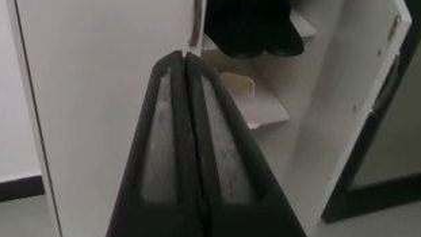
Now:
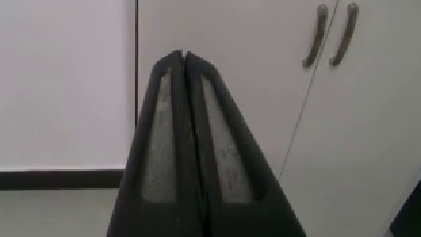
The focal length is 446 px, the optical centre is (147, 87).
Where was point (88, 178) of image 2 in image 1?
[9, 189]
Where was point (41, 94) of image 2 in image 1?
out of view
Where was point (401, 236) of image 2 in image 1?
hidden
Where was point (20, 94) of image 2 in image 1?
out of view
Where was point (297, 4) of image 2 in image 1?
out of view
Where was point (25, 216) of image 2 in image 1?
out of view
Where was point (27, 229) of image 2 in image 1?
out of view
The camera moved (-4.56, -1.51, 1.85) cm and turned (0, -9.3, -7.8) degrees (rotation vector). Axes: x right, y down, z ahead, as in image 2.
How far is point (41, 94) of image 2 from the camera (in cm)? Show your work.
Match in image 1: out of view, so can't triangulate
Depth ≈ 104.3 cm
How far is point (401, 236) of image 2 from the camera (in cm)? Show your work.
Match in image 1: hidden, so can't triangulate
Depth ≈ 113.5 cm
